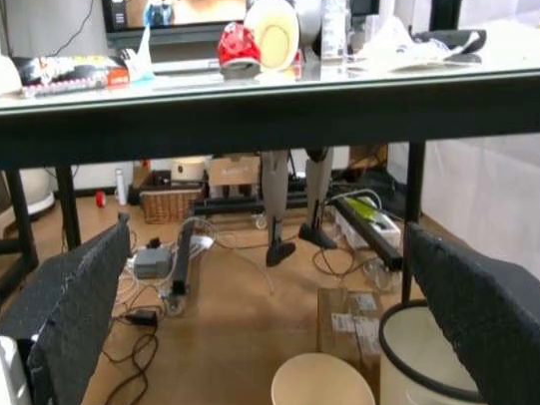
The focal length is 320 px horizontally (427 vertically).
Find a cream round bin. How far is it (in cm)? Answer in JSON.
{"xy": [322, 399], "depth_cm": 81.7}
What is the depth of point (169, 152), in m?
0.309
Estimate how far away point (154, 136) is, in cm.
29.8
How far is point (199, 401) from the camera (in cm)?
106.3
